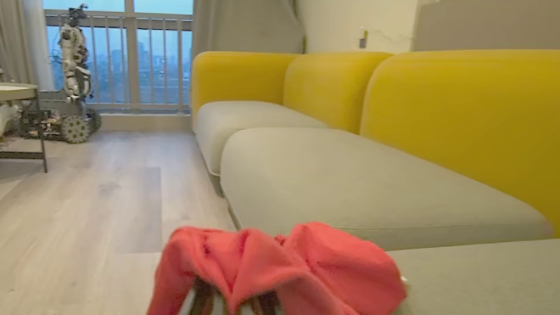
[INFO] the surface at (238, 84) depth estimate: 118 in
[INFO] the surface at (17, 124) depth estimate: 126 in
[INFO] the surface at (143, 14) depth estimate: 149 in
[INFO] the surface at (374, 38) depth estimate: 98 in
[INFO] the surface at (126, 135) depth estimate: 135 in
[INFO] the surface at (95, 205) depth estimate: 72 in
